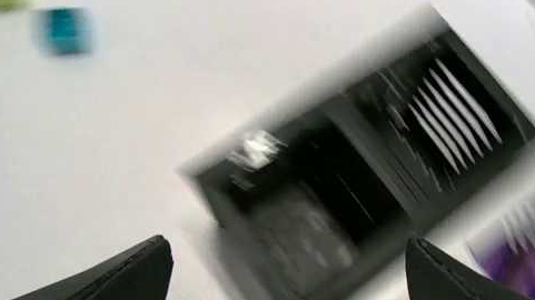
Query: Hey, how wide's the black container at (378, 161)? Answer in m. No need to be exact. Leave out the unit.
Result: 0.09
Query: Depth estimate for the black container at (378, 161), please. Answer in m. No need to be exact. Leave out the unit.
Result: 0.24
